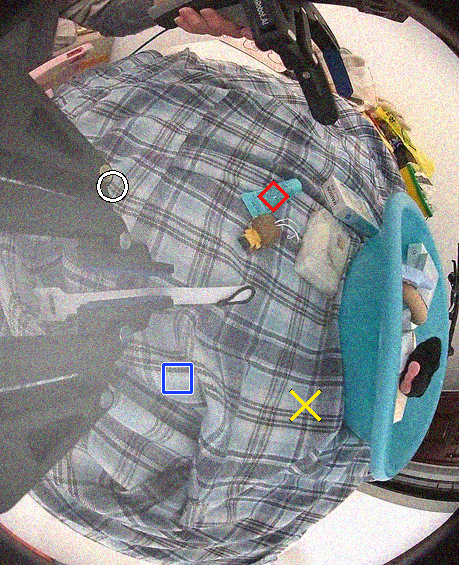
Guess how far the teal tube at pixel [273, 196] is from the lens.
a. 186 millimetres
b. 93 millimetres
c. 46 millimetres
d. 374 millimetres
a
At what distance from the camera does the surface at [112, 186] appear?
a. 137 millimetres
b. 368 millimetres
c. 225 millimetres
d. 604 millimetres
a
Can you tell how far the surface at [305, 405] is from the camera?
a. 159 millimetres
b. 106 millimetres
a
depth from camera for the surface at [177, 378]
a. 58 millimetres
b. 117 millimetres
b
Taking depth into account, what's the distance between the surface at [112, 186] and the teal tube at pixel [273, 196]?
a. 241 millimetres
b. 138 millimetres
b
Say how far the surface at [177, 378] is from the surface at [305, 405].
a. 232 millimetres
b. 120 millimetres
b
